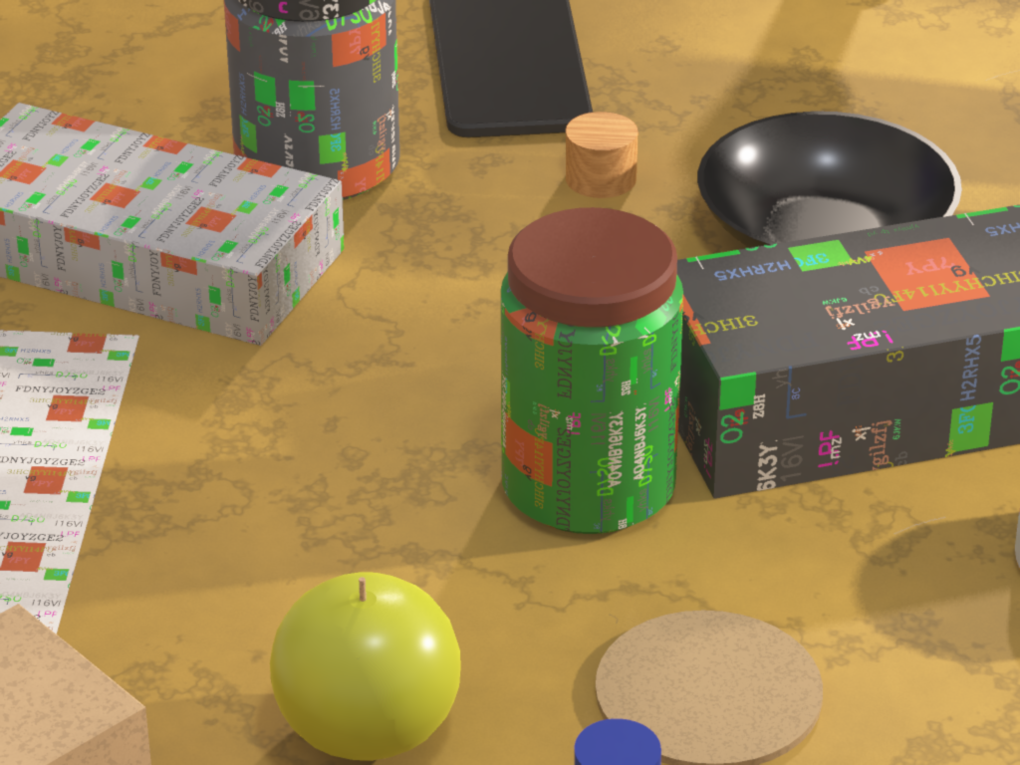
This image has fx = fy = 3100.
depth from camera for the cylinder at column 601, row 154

about 5.0 feet

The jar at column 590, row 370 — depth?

about 4.2 feet

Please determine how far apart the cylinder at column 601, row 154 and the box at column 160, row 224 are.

about 0.7 feet

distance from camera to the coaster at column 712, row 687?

about 4.1 feet

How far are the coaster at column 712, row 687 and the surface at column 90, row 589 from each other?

about 0.9 feet

